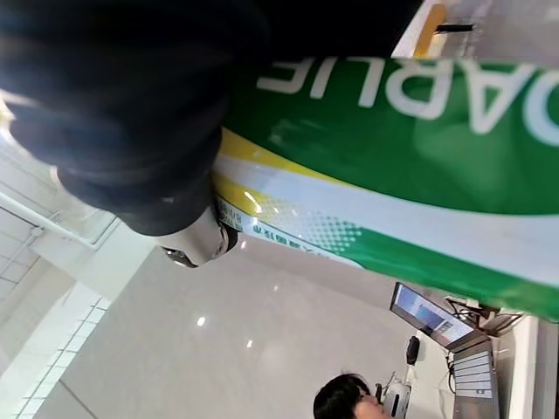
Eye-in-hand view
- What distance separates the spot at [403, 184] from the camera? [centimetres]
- approx. 6.4 cm
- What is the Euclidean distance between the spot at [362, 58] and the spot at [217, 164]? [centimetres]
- approx. 5.0 cm
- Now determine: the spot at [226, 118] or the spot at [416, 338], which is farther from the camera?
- the spot at [416, 338]
